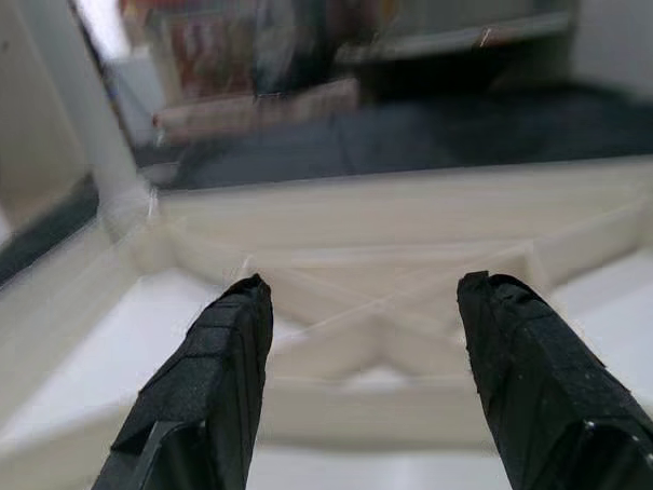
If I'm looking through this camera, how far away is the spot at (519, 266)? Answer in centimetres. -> ~25.2 centimetres.
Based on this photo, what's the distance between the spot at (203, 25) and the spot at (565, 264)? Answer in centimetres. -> ~96.3 centimetres.
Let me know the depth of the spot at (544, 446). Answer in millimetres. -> ~65 millimetres.
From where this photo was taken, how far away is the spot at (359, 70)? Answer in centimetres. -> ~84.3 centimetres.
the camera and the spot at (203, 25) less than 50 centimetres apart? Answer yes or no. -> No.
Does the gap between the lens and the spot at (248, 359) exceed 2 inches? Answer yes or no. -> Yes.
